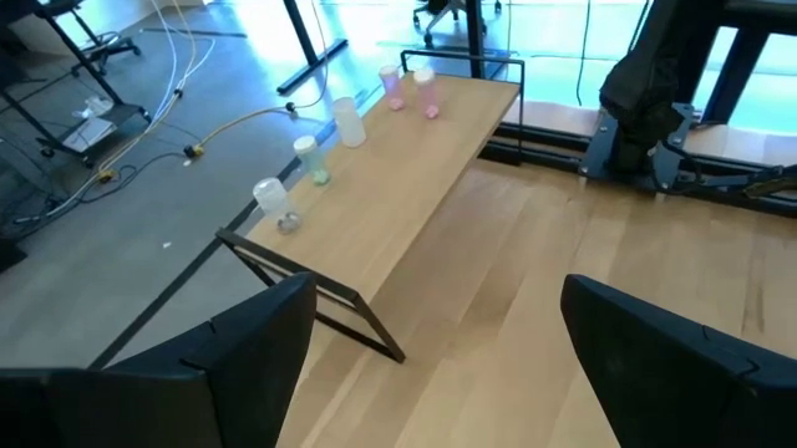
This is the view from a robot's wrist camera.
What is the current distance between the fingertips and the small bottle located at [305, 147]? 0.403 m, roughly.
